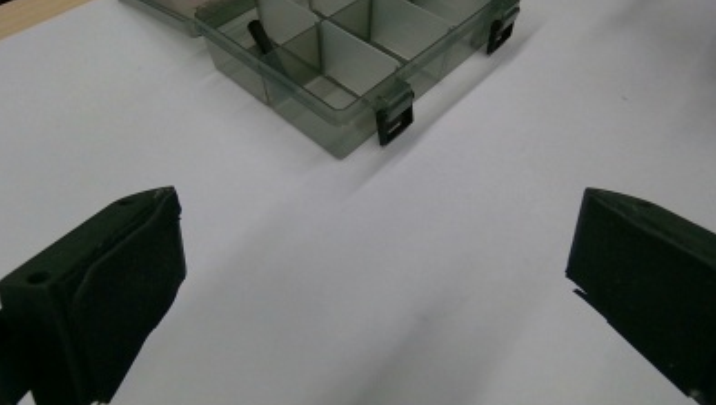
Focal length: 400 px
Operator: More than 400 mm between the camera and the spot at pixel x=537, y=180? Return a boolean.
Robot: False
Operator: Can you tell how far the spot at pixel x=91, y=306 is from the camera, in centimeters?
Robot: 6.1 cm.
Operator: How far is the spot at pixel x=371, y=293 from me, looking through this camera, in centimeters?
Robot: 18.6 cm.
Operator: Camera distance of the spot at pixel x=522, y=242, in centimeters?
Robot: 20.3 cm.
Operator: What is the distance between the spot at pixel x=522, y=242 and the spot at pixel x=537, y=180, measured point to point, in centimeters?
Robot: 4.3 cm.
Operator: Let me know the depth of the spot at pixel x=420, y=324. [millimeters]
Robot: 179 mm.
